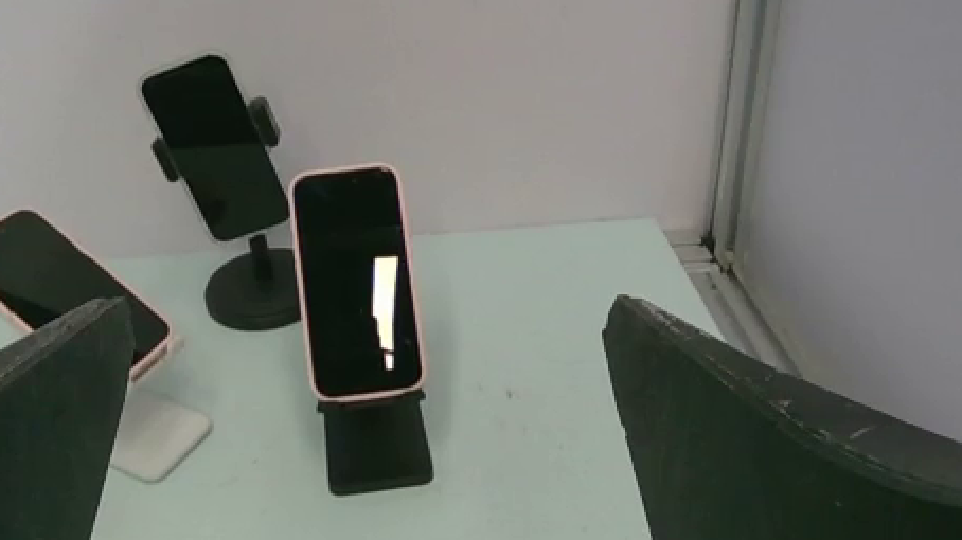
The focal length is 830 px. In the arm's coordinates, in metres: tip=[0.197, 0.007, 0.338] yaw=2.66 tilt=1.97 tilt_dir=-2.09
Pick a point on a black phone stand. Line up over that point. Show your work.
Black phone stand: at (373, 439)
Going straight down, the gripper lands: below the image
Offset right in the image ≈ -0.034 m
Offset up in the image ≈ 0.312 m
Image right, in the arm's axes = (cos(yaw), sin(yaw)) = (cos(2.66), sin(2.66)) = (-0.886, 0.463)
Image up, in the arm's axes = (-sin(yaw), cos(yaw)) = (-0.463, -0.886)
Move = offset right × image right + offset up × image up = -0.034 × (-0.886, 0.463) + 0.312 × (-0.463, -0.886) = (-0.114, -0.292) m
Target = tip + move = (0.197, 0.007) + (-0.114, -0.292) = (0.083, -0.285) m
Length of the move = √((-0.114)² + (-0.292)²) = 0.313 m
Lined up before the move (within 0.02 m)? 0.313 ≥ 0.02, so no
